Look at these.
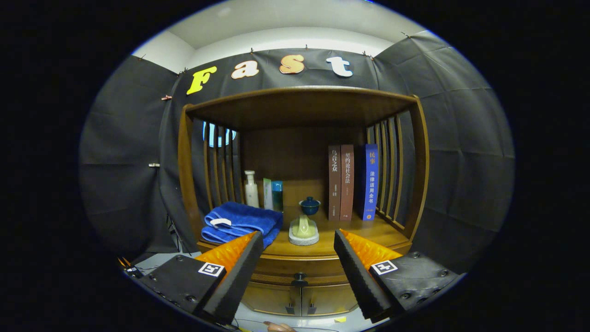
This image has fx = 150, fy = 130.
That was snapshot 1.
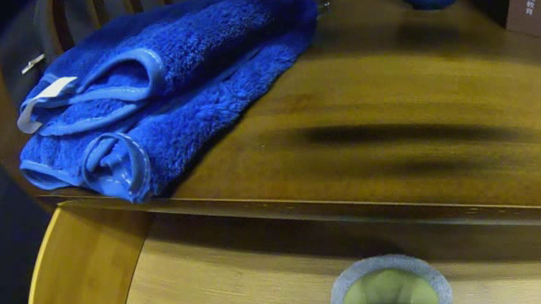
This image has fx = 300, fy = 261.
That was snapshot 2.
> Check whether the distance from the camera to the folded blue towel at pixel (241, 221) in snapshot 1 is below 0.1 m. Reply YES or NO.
NO.
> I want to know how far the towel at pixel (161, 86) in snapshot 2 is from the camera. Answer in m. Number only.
0.115
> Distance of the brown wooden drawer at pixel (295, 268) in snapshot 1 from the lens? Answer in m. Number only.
0.260
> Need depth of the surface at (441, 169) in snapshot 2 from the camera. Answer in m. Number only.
0.086
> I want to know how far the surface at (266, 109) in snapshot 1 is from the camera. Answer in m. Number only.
0.346
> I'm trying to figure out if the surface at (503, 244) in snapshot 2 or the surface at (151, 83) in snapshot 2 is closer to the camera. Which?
surface at (151, 83) in snapshot 2
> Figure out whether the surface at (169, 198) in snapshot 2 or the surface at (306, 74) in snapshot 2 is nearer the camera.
surface at (169, 198) in snapshot 2
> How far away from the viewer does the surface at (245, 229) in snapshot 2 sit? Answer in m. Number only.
0.243
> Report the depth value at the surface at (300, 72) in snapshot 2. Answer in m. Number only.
0.170
